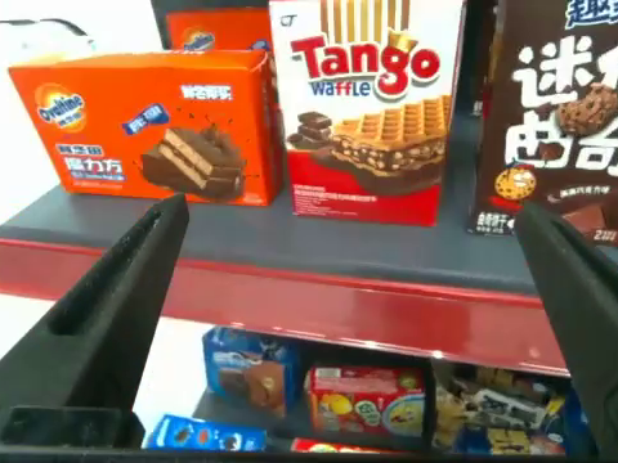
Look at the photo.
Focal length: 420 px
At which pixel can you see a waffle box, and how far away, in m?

(x=366, y=109), 0.24 m

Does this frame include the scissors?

No

